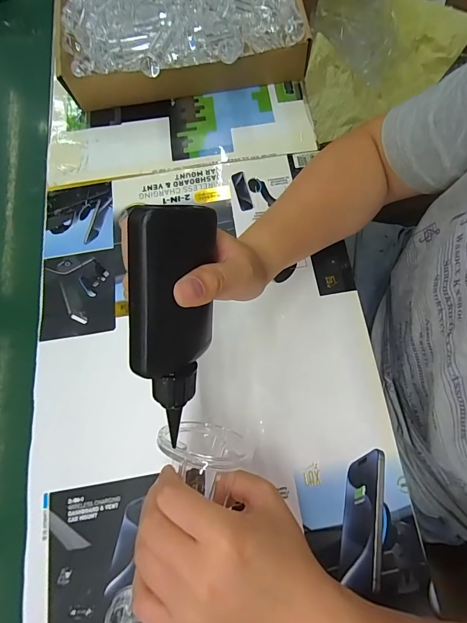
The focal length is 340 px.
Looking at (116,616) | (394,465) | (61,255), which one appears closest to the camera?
(116,616)

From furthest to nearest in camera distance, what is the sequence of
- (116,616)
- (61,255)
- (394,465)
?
(61,255) → (394,465) → (116,616)

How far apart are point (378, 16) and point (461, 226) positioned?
2.048ft

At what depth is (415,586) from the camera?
1.000ft

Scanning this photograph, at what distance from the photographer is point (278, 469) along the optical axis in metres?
0.330

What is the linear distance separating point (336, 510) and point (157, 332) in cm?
24.7

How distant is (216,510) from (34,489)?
0.208m

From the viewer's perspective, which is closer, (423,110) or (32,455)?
(423,110)

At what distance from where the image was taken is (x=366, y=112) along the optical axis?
22.51 inches

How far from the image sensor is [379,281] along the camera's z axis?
48.6cm

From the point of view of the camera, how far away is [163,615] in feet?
0.715

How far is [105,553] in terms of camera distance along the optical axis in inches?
13.00

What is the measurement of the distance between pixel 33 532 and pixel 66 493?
0.036 metres

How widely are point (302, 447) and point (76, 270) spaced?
29.8 centimetres

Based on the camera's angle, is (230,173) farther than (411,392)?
Yes

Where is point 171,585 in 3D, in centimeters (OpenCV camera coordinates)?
(-3.4, 15.1, 21.5)

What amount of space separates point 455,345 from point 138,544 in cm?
26.2

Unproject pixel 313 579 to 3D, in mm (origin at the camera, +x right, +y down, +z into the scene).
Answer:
(49, 157, 224)

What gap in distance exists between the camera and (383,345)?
44.0 cm

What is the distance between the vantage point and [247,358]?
13.92 inches

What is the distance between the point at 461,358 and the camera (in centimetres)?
26.5

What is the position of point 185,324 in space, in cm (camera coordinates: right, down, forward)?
(-2.6, 0.6, 19.8)
